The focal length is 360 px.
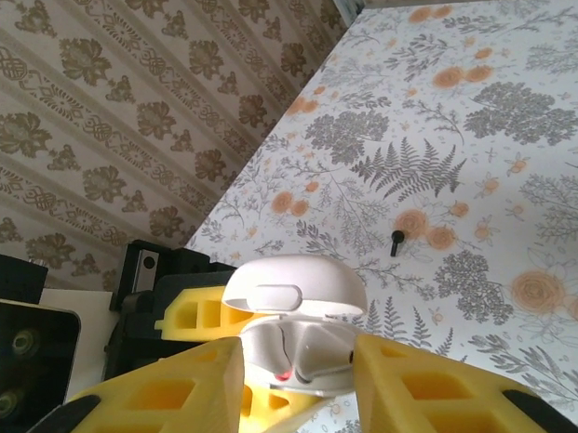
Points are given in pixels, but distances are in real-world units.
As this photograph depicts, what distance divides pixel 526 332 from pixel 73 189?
646 mm

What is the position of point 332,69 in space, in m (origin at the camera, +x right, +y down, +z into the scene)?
(0.083, -0.281, 0.687)

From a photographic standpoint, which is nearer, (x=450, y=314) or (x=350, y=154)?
(x=450, y=314)

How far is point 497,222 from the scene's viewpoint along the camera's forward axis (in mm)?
381

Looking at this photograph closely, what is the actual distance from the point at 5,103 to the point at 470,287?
63.8 centimetres

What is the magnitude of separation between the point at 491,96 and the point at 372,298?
30.3 centimetres

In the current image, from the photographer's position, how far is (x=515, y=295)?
1.113ft

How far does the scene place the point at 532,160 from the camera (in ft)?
1.284

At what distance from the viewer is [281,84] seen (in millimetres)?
761

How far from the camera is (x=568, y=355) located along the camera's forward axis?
0.975ft

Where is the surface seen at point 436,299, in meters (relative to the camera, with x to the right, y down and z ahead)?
(0.155, 0.087, 0.377)

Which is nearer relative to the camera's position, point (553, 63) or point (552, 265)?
point (552, 265)

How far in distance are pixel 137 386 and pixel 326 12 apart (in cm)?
84.5

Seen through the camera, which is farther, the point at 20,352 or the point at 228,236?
the point at 228,236

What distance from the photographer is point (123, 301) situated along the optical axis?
0.168 metres

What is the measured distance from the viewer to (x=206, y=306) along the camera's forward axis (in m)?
0.140

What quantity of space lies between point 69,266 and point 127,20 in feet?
1.368

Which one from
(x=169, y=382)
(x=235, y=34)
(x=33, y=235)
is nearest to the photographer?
(x=169, y=382)

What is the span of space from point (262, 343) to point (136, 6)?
2.042 ft

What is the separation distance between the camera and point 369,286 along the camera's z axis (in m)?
0.428

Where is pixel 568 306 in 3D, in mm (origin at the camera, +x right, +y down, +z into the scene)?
(246, 79, 313)

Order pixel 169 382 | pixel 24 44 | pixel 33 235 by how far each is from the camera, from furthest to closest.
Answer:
pixel 33 235, pixel 24 44, pixel 169 382

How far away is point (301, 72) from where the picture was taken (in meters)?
0.781
